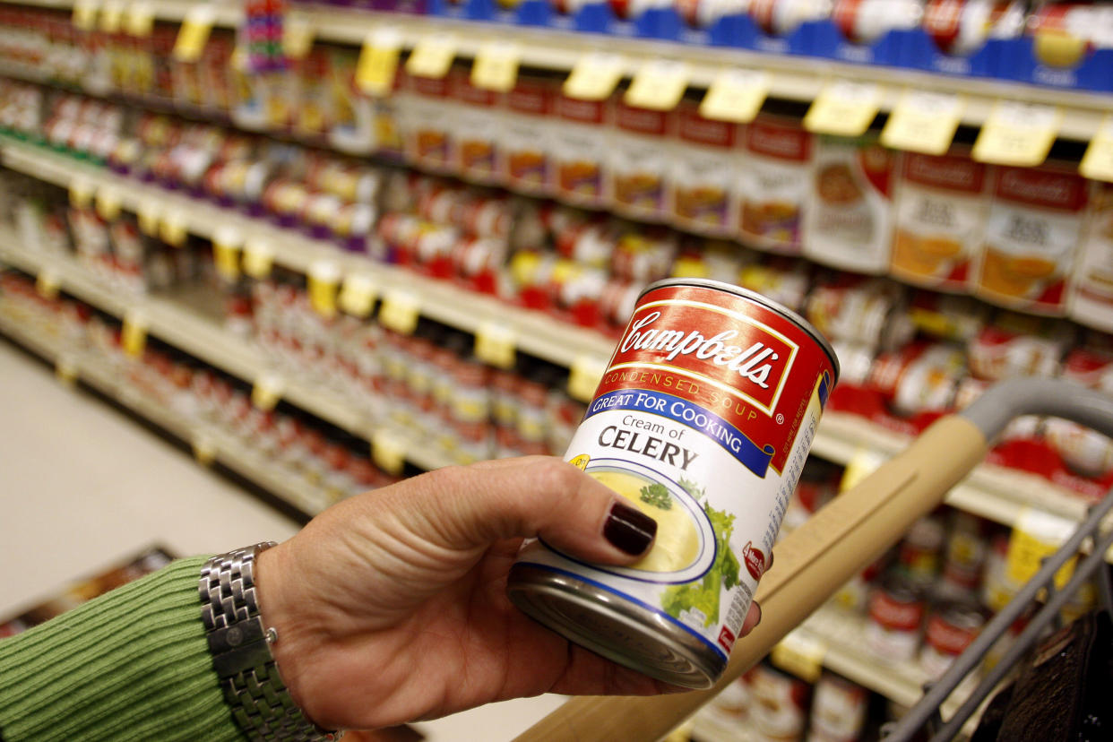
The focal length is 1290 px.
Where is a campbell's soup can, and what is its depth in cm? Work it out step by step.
Position in the image: (688, 473)
Edges: (621, 663), (751, 293)
Size in pixels = sqrt((751 - 621)^2 + (663 - 293)^2) = 392 px
Real size: about 10.3 cm
Distance from the camera = focal length * real size / size in pixels = 1290 * 10.3 / 392 = 33.9 cm
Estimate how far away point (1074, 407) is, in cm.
43.1
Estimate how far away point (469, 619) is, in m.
0.39
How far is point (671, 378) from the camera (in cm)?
34.1
